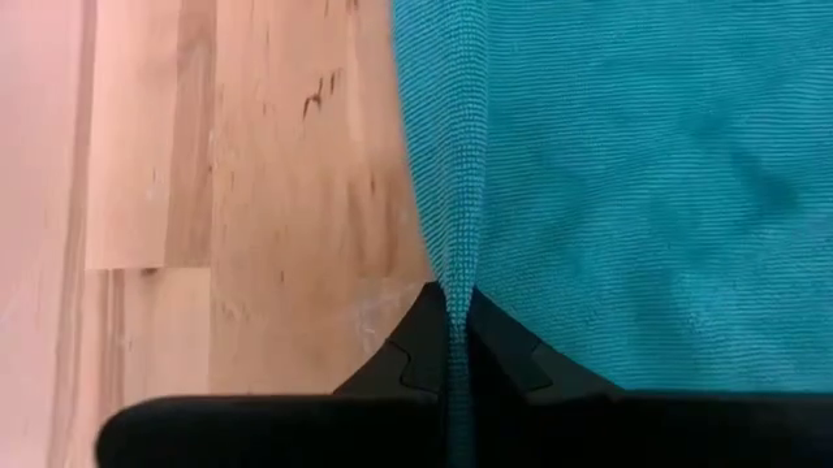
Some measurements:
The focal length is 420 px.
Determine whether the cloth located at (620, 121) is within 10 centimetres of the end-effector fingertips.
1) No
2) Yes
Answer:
2
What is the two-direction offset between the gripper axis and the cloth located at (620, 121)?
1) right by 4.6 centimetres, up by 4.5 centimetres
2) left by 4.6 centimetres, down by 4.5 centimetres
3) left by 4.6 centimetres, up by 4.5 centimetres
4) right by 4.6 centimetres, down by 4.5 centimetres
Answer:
1
